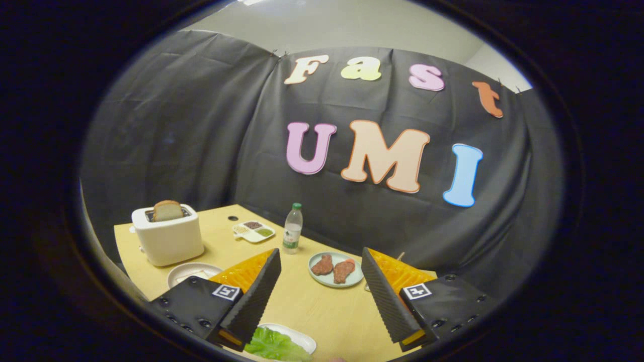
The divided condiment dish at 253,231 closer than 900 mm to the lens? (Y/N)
Y.
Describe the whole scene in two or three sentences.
A fisheye view shows a light wooden table with a toaster, a bottle, a divided dish of condiments, a plate of meat and some leafy greens. Behind it hangs a dark cloth with large colourful letters spelling "Fast UMI". The two jaws of a gripper reach in from the bottom of the view.
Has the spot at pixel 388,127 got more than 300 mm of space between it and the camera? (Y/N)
Y.
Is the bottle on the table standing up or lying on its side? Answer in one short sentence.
The bottle is standing upright.
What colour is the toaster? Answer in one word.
White
